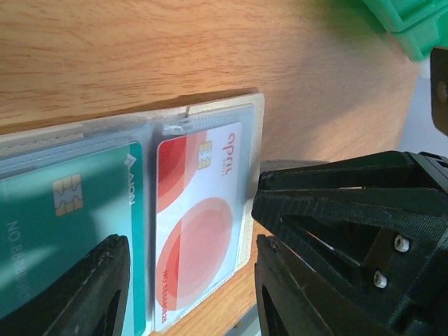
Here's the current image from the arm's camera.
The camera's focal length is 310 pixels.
Question: Suppose someone exchanges the positions of the white VIP card at (201, 206) and the teal plastic card at (23, 227); where would the white VIP card at (201, 206) sit relative to the teal plastic card at (23, 227) in the photo, right or left?
Answer: Left.

Question: After rotating the image 360 degrees, does the white VIP card at (201, 206) appear to the left of the teal plastic card at (23, 227)?
Answer: No.

Question: First claim: the teal plastic card at (23, 227) is closer to the camera than the white VIP card at (201, 206). Second claim: the white VIP card at (201, 206) is closer to the camera than the teal plastic card at (23, 227). Which should be accepted, the second claim or the first claim?
Answer: The first claim.

Question: A list sorted from nearest to farthest from the camera puts the teal plastic card at (23, 227) before the white VIP card at (201, 206). Is that order wrong or correct?
Answer: Correct.

